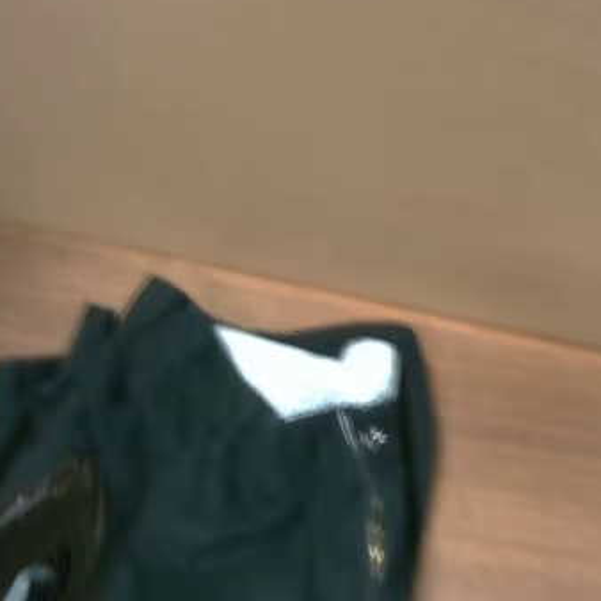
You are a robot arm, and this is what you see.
[request] If the gripper moves 25cm in the direction it points, is it still short of the black garment near x=251, y=504, or not?
[reply] no
[request] The black garment near x=251, y=504, relative to the gripper: left side or right side?
[reply] left
[request] To point directly at the black garment near x=251, y=504, which way does the arm need to shift in the wrist camera view, upward or downward?
[reply] down
